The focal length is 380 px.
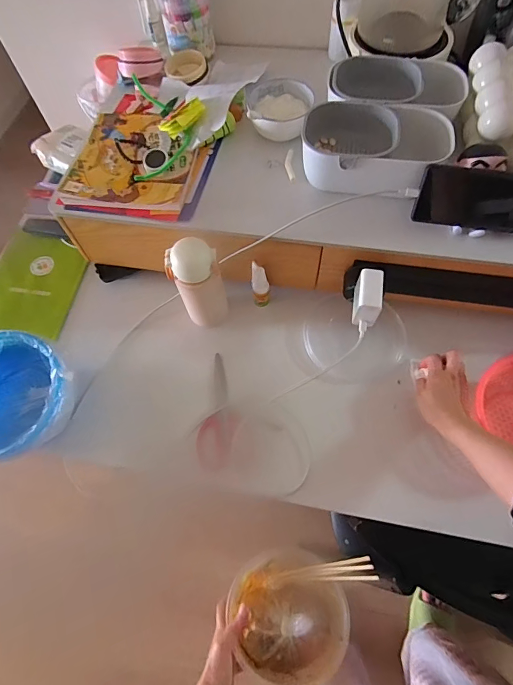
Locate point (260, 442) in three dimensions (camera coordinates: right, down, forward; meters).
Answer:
(0.006, 0.155, 0.592)

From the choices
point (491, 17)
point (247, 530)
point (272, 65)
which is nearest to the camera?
point (491, 17)

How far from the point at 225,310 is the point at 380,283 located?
268 millimetres

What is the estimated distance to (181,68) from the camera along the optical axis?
74.7cm

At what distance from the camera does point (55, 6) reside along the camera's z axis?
85.7 centimetres

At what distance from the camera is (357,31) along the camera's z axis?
67.8cm

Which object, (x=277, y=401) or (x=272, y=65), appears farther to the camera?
(x=272, y=65)

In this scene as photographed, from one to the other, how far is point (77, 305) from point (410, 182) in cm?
60.0

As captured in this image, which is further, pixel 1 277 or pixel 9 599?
pixel 9 599

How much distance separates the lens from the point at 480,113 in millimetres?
554

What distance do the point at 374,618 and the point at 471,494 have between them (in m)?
0.845

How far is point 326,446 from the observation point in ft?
1.965

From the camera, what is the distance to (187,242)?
1.790ft

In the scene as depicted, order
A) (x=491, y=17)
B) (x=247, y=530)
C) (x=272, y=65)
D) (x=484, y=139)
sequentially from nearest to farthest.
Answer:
(x=484, y=139) < (x=491, y=17) < (x=272, y=65) < (x=247, y=530)

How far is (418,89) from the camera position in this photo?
59.7cm

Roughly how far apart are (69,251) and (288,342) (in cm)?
49.4

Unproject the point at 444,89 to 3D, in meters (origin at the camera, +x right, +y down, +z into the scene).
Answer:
(0.303, -0.408, 0.612)

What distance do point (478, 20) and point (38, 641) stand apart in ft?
6.215

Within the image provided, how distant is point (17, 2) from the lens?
0.831m

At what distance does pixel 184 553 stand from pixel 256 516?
28.3cm

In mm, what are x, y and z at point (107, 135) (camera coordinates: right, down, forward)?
(-264, -366, 672)

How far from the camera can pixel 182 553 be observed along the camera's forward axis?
125.0 cm

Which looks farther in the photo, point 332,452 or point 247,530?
point 247,530
